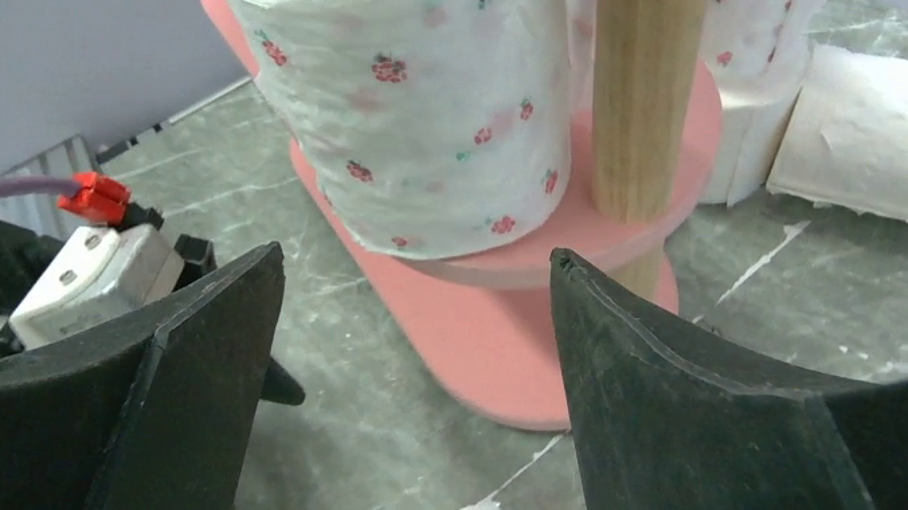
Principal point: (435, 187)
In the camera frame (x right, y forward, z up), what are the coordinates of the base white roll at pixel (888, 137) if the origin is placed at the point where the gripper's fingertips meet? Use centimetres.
(28.7, 20.8, 5.0)
